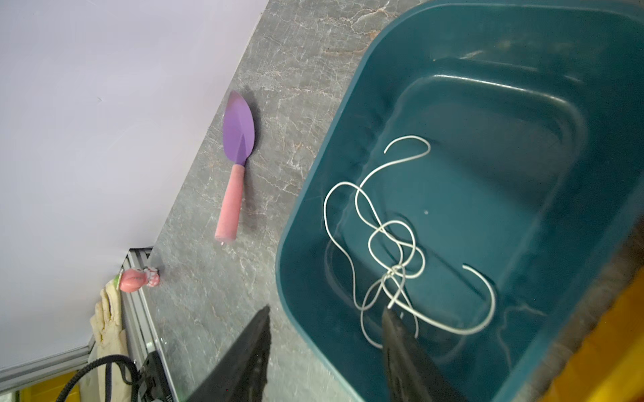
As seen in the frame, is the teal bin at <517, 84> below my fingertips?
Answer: No.
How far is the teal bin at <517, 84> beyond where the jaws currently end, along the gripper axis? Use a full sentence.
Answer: Measured along the approach axis, the fingertips are short of the teal bin at <517, 84> by 121mm.
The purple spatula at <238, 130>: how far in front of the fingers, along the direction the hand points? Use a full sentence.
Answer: Counting only the direction the gripper points, the purple spatula at <238, 130> is ahead of the jaw tips by 288mm.
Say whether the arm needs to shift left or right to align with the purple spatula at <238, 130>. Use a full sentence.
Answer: To reach the purple spatula at <238, 130>, the hand has to go left.
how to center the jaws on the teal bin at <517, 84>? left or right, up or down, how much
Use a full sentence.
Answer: You point straight at the teal bin at <517, 84> after moving 145mm to the right and 80mm up.
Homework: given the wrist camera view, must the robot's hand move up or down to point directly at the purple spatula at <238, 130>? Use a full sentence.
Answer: To point right at the purple spatula at <238, 130>, the image-frame shift for the gripper is up.
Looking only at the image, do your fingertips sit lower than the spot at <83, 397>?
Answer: No.
